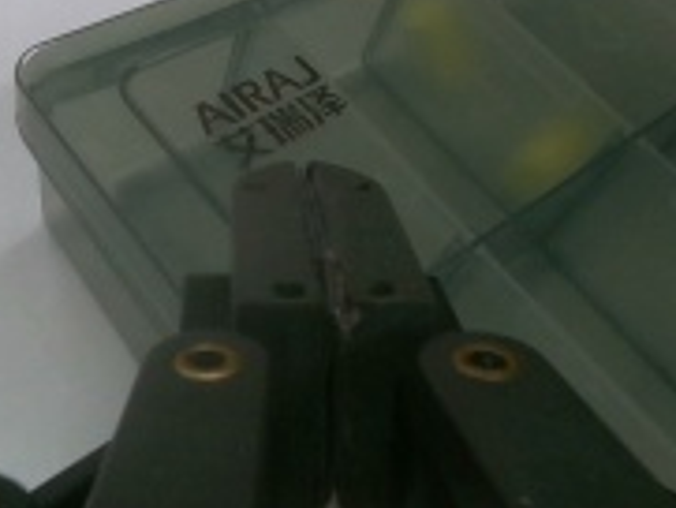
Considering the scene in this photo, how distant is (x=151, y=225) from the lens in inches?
4.58

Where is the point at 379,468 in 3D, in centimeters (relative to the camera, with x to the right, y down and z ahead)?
(0.3, 1.8, 7.2)

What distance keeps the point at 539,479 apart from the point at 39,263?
12.6cm

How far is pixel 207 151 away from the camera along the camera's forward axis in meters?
0.133

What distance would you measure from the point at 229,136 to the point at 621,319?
10.0 centimetres

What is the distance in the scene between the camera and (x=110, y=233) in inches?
4.55

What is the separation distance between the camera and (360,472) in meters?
0.072

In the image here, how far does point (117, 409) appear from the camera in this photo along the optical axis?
0.491ft

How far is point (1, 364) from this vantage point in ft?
0.481

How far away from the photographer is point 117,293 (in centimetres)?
14.9

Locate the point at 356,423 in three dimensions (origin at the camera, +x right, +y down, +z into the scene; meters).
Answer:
(0.001, 0.014, 0.072)

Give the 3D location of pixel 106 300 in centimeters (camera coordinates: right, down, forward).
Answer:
(-4.5, 0.9, 15.5)

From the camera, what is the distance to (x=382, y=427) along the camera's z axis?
7.2cm

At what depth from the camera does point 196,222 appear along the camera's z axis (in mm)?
123
